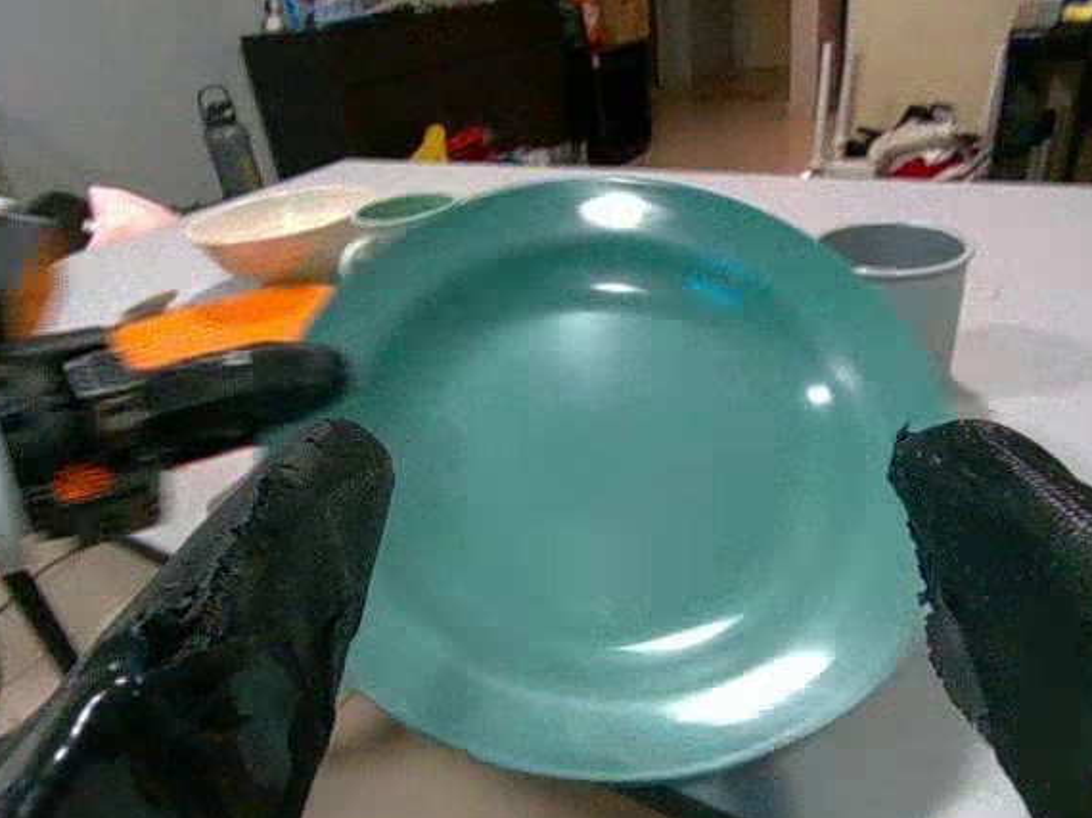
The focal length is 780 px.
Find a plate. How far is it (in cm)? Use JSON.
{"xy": [629, 479], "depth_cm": 25.9}
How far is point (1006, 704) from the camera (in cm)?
7.8
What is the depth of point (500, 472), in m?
0.261
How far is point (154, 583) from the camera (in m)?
0.064
